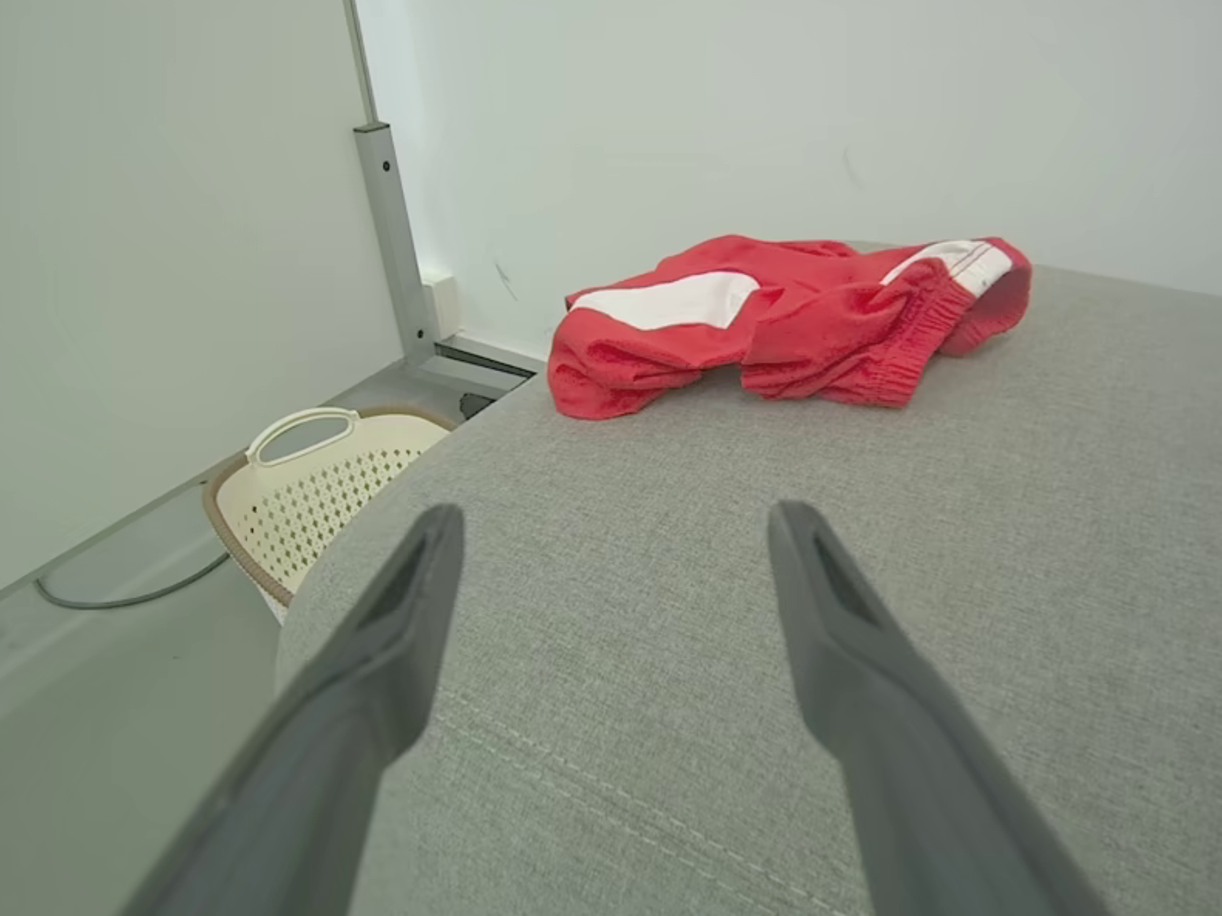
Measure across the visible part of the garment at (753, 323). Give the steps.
Actual size ≈ 23.5 cm
Edge pixels: (557, 331), (1021, 314)
Size in the image = √((1021 − 557)² + (331 − 314)²) = 464 px
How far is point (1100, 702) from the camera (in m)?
0.23
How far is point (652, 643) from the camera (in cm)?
26.4
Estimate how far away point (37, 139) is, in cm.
63.8
